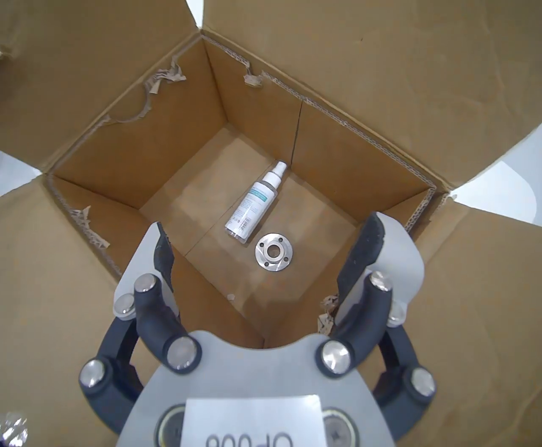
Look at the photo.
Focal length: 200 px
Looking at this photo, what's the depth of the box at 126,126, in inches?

9 in

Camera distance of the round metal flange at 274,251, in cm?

31 cm

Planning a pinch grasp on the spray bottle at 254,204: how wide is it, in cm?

4 cm

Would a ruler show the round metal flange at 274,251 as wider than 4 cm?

Yes

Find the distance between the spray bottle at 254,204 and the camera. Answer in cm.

29 cm

